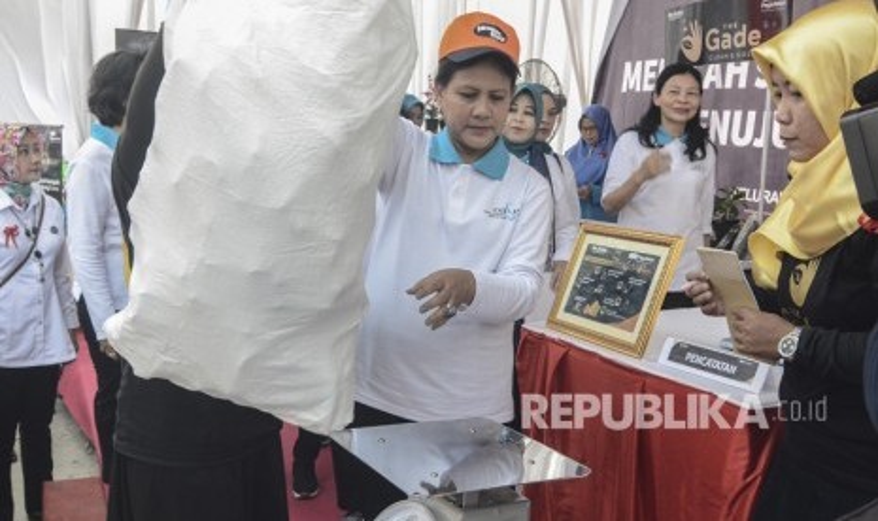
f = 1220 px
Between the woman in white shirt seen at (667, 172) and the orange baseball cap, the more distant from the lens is the woman in white shirt.
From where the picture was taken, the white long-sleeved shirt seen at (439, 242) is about nine feet away.
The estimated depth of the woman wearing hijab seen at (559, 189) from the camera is fourteen feet.
